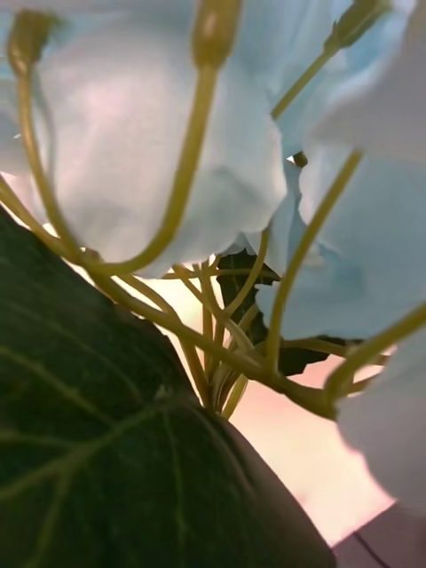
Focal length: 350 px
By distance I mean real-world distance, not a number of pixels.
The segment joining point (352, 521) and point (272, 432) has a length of 15.4cm.
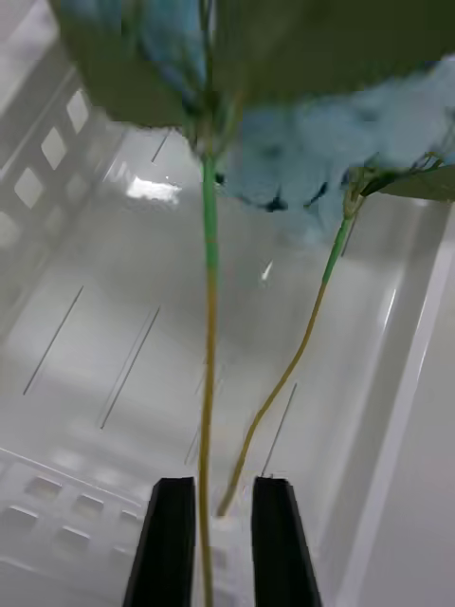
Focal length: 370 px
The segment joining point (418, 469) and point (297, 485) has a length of 10.2cm.
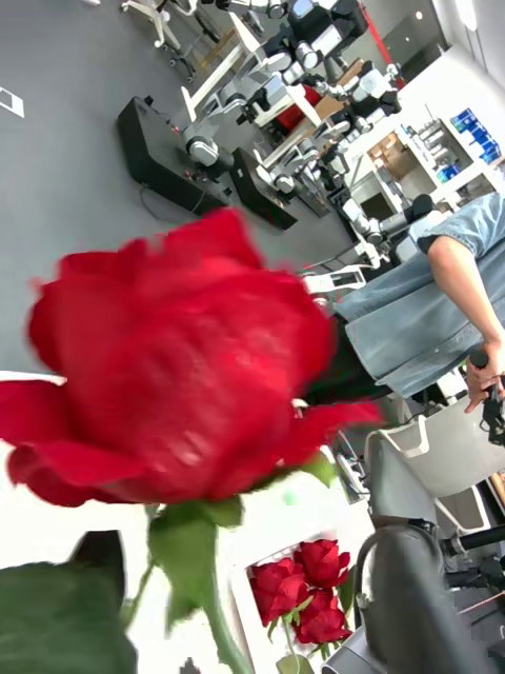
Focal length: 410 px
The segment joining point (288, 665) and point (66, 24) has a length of 363.8cm.
